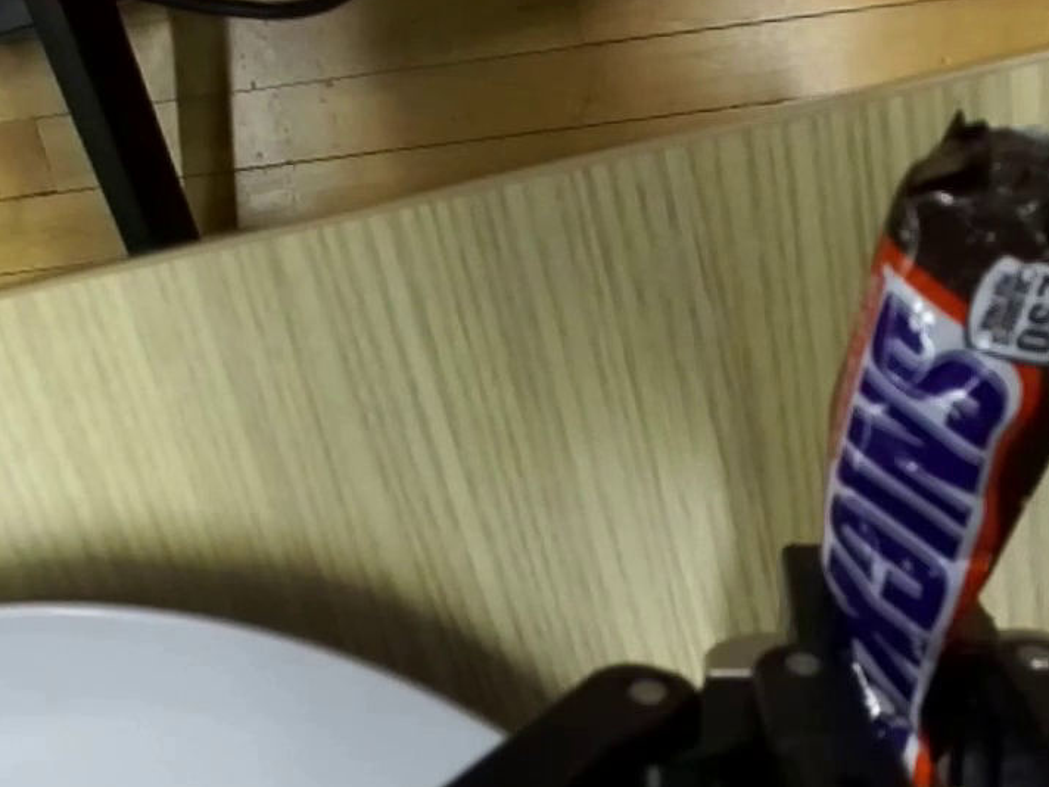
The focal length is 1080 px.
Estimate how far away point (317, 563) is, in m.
0.205
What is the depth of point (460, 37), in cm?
86.3
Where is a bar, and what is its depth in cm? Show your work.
Position in the image: (953, 411)
Edge pixels: (843, 395), (1048, 463)
Apparent size = sqrt((1048 - 843)**2 + (463 - 395)**2) = 216 px
True size ~ 2.4 cm
Depth = focal length * true size / apparent size = 1080 * 2.4 / 216 = 12.0 cm
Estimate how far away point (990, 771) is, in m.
0.130
